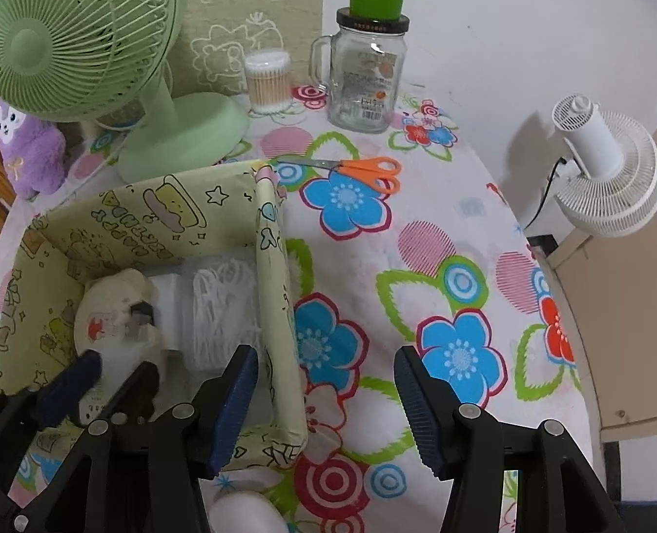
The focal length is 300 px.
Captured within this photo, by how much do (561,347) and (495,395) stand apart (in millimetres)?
90

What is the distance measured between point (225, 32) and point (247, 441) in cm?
43.1

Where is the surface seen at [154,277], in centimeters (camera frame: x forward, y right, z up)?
(19.0, -12.4, -0.7)

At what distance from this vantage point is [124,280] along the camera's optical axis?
17.9 cm

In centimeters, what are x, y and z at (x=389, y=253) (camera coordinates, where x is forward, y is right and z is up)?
(24.5, 5.0, 1.1)

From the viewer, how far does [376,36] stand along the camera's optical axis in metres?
0.216

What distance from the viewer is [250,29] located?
0.293m

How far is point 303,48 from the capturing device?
0.333 m

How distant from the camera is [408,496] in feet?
0.509

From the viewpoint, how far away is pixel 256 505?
0.137 meters

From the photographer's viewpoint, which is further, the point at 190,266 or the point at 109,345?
the point at 190,266

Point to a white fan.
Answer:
(606,172)

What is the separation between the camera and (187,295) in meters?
0.194

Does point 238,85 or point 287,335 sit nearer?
point 287,335

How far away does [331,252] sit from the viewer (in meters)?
0.244

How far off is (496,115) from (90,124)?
0.734 meters

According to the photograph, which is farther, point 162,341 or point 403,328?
point 403,328

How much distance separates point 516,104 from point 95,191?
72.7cm
